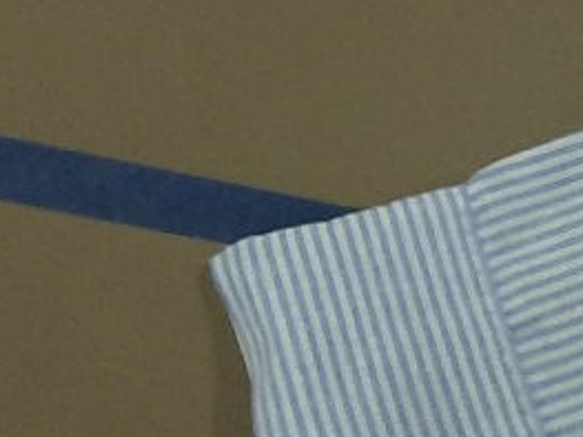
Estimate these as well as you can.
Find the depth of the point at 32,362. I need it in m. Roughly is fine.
0.17
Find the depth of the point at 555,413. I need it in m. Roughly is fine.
0.16
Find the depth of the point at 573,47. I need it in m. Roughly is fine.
0.18
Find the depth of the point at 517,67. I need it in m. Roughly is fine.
0.18
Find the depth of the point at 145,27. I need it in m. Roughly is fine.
0.18
